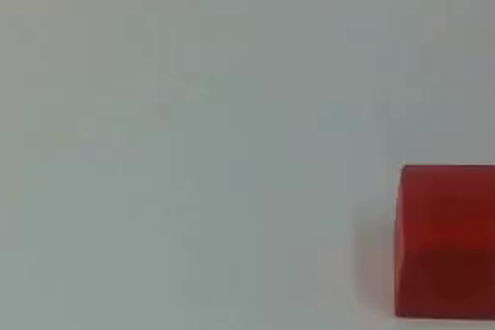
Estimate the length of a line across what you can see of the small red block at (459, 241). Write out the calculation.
True span ~ 6.6 cm
Endpoints: (459, 167), (459, 318)
Span in pixels = 318 - 167 = 151 px
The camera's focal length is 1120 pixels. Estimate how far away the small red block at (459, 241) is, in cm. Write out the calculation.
Distance from the camera = focal length * true span / span in pixels = 1120 * 6.6 / 151 = 49.0 cm
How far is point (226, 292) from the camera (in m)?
0.53
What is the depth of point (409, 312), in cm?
50.6
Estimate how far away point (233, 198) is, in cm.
56.6
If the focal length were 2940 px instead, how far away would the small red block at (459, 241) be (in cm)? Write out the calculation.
Distance from the camera = focal length * true span / span in pixels = 2940 * 6.6 / 151 = 128.5 cm
